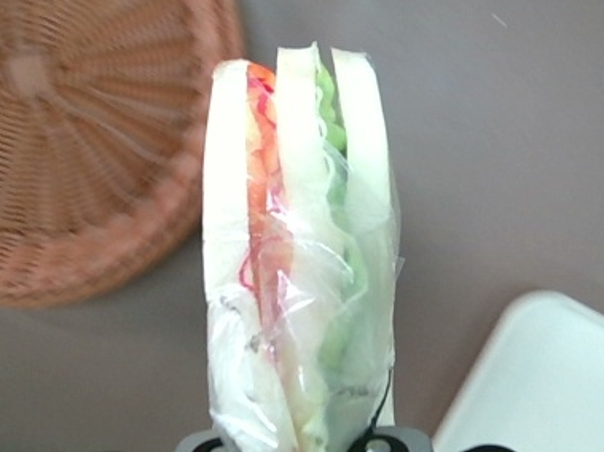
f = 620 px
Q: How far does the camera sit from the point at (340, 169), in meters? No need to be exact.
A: 0.16 meters from the camera.
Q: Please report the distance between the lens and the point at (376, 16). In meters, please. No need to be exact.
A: Somewhere near 0.41 meters.
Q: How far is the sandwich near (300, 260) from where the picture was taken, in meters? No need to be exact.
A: It's roughly 0.14 meters from the lens.
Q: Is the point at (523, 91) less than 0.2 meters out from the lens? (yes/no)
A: no
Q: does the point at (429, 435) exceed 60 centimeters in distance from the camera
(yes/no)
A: no
